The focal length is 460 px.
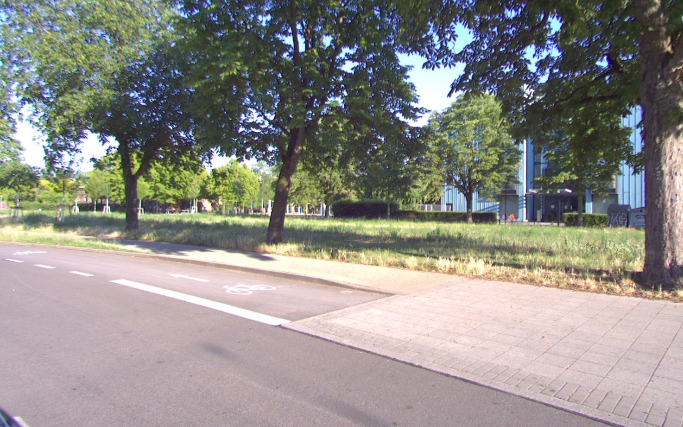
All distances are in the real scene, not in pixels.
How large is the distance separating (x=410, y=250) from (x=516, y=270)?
4181 millimetres

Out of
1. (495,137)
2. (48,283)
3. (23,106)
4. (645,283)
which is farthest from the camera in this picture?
(495,137)

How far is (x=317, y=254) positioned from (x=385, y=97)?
170 inches

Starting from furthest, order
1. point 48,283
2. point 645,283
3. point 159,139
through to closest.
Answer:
point 159,139
point 48,283
point 645,283

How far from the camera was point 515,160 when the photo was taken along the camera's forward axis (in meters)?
37.1

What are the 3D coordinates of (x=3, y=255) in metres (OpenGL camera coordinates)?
(-9.74, -1.16, -14.14)

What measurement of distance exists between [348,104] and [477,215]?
1291 inches

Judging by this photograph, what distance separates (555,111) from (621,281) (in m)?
5.77

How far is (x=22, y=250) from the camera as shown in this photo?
15.7m

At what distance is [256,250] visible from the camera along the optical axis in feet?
43.4

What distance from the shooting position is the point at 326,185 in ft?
154

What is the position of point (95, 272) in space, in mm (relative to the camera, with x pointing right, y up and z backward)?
(-5119, -1186, -10087)

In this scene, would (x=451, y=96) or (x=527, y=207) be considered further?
(x=527, y=207)

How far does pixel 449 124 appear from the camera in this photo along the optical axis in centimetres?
3717

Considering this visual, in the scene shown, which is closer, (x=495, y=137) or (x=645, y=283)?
(x=645, y=283)

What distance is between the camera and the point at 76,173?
2791cm

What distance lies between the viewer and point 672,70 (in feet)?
21.9

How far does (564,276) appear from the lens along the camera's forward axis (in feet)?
25.3

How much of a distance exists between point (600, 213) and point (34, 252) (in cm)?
4403

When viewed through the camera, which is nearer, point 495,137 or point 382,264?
point 382,264

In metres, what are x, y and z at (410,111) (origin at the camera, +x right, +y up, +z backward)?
(1.93, 2.77, -12.65)

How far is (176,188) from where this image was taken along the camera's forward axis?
74.4 metres

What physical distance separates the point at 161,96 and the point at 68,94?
331 centimetres
